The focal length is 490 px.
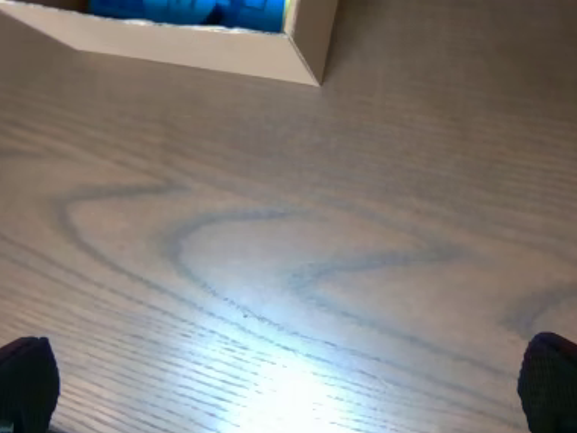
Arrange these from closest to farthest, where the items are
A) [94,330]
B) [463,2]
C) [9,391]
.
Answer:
[9,391] → [463,2] → [94,330]

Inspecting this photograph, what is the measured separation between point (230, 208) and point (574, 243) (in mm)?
219

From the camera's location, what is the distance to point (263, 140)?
0.338 meters

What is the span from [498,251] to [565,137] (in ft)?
0.264

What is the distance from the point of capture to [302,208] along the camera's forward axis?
1.092 feet

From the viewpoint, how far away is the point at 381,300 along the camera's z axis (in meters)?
0.323

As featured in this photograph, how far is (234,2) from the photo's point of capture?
0.321 metres

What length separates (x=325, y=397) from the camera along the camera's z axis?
33.1 centimetres

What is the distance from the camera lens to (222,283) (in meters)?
0.345

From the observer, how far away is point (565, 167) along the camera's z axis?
0.299 m

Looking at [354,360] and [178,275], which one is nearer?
[354,360]

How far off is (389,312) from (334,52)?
17.5 cm

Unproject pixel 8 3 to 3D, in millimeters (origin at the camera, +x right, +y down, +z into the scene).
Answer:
(-159, -121, 270)

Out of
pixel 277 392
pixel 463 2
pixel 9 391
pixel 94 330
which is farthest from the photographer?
pixel 94 330

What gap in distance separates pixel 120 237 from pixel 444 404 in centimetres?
24.8

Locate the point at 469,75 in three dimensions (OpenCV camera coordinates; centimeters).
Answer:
(11.5, -9.0, 31.0)

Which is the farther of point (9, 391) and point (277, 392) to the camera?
point (277, 392)

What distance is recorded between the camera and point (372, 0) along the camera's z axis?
32.1cm

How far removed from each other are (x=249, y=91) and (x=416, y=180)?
0.128 m

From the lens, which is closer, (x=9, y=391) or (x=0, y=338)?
(x=9, y=391)

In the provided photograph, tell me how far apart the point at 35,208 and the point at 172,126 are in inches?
5.01

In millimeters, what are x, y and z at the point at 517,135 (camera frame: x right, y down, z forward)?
(142, -50, 305)

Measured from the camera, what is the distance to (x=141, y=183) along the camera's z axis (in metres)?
0.356
